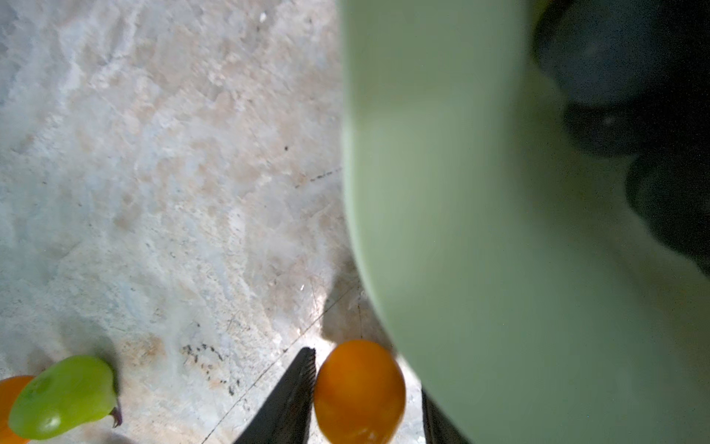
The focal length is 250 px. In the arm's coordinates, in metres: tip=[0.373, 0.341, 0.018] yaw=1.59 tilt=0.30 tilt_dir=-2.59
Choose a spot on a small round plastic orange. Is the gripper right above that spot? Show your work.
Small round plastic orange: pixel (359, 400)
Spot straight below the gripper: (362, 361)
Offset right in the image ≈ 0.002 m
Offset up in the image ≈ 0.002 m
Image right, in the arm's axes = (cos(yaw), sin(yaw)) = (cos(1.59), sin(1.59)) = (-0.019, 1.000)
Image up, in the arm's axes = (-sin(yaw), cos(yaw)) = (-1.000, -0.019)
Move = offset right · image right + offset up · image up = 0.002 · (-0.019, 1.000) + 0.002 · (-1.000, -0.019) = (-0.002, 0.002) m
Goal = tip + move = (0.373, 0.341) + (-0.002, 0.002) = (0.371, 0.343) m
Length of the move = √((-0.002)² + 0.002²) = 0.003 m
Lined up (within 0.02 m)? 0.003 < 0.02, so yes
